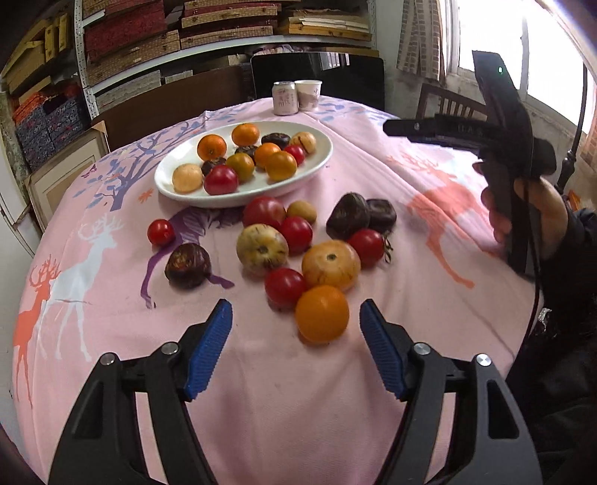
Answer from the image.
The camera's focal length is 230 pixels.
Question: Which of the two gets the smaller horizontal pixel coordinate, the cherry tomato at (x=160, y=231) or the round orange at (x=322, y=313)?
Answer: the cherry tomato

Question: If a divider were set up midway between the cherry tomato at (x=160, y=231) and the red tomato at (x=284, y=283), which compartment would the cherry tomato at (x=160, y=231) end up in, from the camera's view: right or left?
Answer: left

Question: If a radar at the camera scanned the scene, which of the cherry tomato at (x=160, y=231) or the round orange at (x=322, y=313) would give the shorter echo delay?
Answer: the round orange

